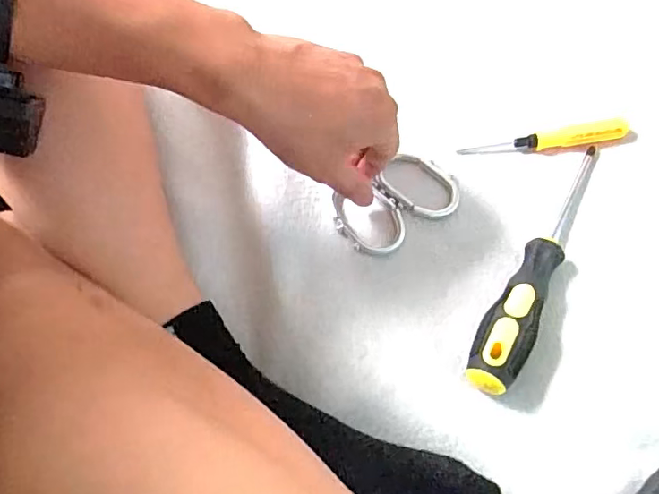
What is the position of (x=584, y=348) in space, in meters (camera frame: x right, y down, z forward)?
(0.163, 0.065, 0.345)

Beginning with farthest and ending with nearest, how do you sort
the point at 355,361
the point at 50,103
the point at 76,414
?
the point at 355,361 > the point at 50,103 > the point at 76,414

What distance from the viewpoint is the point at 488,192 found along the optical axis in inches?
15.12

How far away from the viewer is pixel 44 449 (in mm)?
194

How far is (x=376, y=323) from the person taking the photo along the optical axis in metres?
0.345

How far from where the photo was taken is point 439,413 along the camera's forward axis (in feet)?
1.034

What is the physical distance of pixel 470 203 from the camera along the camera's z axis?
0.380m

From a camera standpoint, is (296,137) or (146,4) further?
(296,137)

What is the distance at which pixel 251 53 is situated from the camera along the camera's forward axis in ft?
0.866

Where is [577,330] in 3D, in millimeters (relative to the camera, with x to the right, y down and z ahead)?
(161, 54, 350)

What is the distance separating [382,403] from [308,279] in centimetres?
9.2

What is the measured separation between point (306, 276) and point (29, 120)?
0.180 m

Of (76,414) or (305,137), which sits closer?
(76,414)

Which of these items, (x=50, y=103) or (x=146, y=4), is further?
(x=50, y=103)

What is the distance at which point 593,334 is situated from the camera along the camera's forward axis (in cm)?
35.1

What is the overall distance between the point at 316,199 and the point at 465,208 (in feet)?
0.343

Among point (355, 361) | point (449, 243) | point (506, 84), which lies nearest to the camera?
point (355, 361)

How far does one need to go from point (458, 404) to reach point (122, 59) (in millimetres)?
259

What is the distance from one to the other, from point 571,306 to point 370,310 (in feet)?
0.436

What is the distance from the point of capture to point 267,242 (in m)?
0.366

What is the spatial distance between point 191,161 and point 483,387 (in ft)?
0.792

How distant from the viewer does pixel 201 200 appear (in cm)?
37.8

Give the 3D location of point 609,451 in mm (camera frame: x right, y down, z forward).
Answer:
(162, 118, 312)
